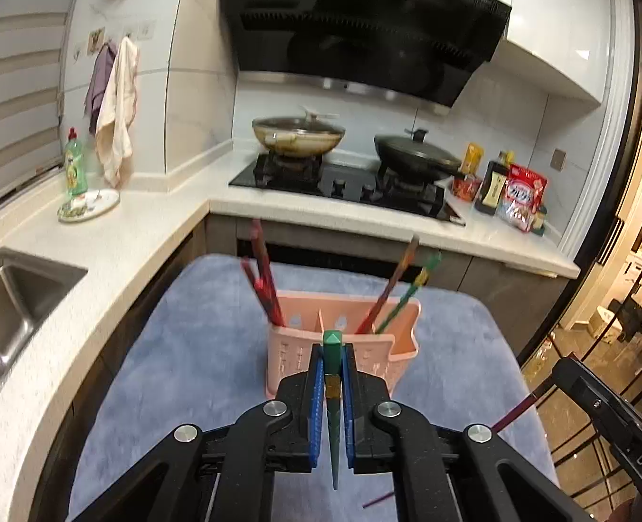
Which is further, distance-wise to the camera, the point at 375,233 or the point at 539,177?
the point at 539,177

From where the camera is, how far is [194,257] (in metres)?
0.73

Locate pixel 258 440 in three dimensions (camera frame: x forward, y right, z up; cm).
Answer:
(6.6, -1.7, -4.7)

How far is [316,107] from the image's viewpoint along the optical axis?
1.13 metres

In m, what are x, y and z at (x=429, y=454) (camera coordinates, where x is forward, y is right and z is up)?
(0.058, 0.027, -0.049)

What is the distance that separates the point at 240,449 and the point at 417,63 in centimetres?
119.1

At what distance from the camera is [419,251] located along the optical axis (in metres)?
0.82

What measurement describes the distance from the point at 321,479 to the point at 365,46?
47.18 inches

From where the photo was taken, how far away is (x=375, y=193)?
946 mm

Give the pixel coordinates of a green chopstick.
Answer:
[333,423]

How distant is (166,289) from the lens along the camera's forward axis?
56.4 cm

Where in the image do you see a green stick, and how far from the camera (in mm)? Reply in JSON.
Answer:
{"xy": [401, 304], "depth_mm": 317}

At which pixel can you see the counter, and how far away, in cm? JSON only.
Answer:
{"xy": [142, 233], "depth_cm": 55.1}

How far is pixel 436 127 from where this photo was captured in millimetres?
1137

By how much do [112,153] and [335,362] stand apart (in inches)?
34.05

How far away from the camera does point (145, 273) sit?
476 millimetres

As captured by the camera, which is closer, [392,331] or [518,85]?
[392,331]

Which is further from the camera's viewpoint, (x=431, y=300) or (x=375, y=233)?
(x=375, y=233)

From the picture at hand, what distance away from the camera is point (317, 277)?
0.61 meters

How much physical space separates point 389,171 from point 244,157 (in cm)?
58.9

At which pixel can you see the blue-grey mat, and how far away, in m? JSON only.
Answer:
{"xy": [199, 371], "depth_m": 0.376}

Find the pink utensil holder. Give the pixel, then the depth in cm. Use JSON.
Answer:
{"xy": [369, 350], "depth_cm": 31.0}
